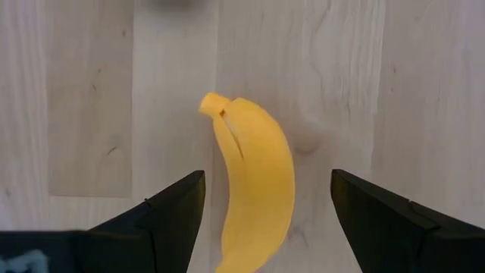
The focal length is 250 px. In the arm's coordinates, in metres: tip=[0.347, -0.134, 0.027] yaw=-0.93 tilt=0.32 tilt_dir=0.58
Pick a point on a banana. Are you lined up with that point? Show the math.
Banana: pixel (258, 186)
Spot straight below the gripper: (267, 179)
Error right in the picture ≈ -0.005 m
Error up in the picture ≈ -0.003 m
Picture right, in the arm's axes = (cos(yaw), sin(yaw)) = (cos(-0.93), sin(-0.93)) = (0.598, -0.802)
Picture up, in the arm's axes = (-sin(yaw), cos(yaw)) = (0.802, 0.598)
Move = error right · picture right + error up · picture up = -0.005 · (0.598, -0.802) + (-0.003) · (0.802, 0.598) = (-0.005, 0.002) m
New position = tip + move = (0.347, -0.134) + (-0.005, 0.002) = (0.342, -0.132) m
Length of the move = √((-0.005)² + 0.002²) = 0.005 m
Lined up (within 0.02 m)? 0.005 < 0.02, so yes
